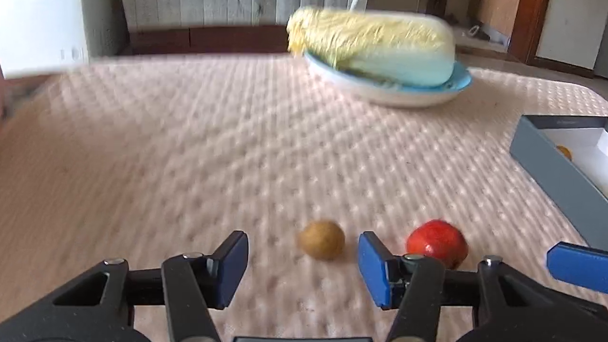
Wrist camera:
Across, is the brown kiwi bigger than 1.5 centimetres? yes
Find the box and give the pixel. (557, 161)
